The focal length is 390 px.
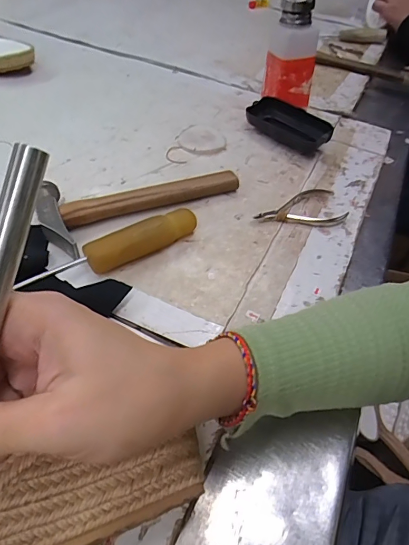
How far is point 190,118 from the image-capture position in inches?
20.50

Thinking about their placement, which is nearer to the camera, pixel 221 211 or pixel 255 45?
pixel 221 211

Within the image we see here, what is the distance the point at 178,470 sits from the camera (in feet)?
0.68

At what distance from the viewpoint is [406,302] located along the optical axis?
256 millimetres

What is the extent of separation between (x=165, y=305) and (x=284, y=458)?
14.3 centimetres

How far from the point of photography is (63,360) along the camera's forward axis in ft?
0.53

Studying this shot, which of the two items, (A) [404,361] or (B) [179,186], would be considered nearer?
(A) [404,361]

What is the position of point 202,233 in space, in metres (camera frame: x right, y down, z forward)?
(-0.002, -0.038, 0.379)

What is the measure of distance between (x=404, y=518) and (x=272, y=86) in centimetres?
52.0

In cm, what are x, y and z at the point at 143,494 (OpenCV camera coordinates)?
(-3.0, 11.0, 19.8)

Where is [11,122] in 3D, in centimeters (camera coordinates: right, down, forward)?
(-23.7, -18.5, 49.0)

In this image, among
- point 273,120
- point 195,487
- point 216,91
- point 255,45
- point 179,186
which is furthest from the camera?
point 255,45

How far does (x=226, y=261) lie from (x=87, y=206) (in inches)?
5.57

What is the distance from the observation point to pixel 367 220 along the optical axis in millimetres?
431

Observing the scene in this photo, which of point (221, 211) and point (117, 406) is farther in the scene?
point (221, 211)

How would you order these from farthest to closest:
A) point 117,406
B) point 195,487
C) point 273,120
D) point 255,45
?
1. point 255,45
2. point 273,120
3. point 195,487
4. point 117,406

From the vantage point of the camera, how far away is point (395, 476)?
0.71 m

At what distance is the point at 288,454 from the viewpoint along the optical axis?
0.868 ft

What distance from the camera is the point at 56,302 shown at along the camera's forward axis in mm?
171

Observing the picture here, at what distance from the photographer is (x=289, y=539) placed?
233 millimetres

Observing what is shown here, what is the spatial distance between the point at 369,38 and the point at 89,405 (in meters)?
0.89

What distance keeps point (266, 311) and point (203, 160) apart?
224mm

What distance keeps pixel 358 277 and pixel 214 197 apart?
16.8 cm
